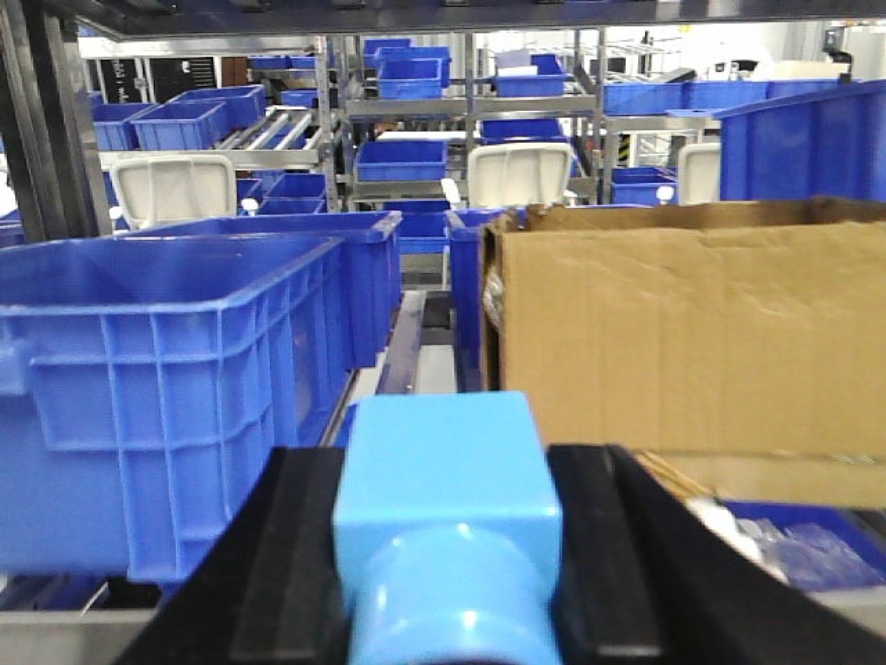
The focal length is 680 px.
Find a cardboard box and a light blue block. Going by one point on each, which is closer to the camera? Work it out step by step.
Cardboard box: pixel (709, 338), depth ≈ 46.6 cm
Light blue block: pixel (447, 520), depth ≈ 8.5 cm
Depths: 8.5 < 46.6
Closer to the camera: light blue block
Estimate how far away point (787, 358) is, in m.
0.466
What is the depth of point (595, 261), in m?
0.449
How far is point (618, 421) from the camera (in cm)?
48.5
